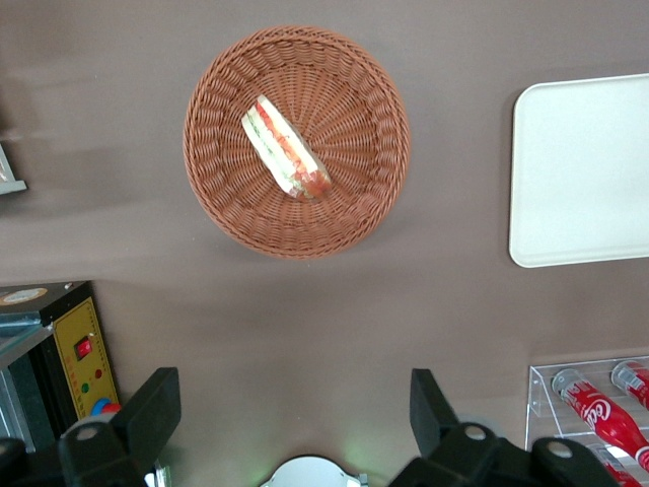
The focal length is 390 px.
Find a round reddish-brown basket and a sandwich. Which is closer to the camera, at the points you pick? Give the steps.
Round reddish-brown basket: at (218, 194), depth ≈ 54.3 cm
Sandwich: at (283, 149), depth ≈ 46.7 cm
Compare the depths: 46.7 < 54.3
Answer: sandwich
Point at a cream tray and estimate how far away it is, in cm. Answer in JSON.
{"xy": [583, 172], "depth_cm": 57.1}
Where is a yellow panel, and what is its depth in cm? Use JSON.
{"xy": [75, 349], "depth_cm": 55.2}
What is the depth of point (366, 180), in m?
0.559
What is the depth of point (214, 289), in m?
0.612
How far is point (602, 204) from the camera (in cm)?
58.4
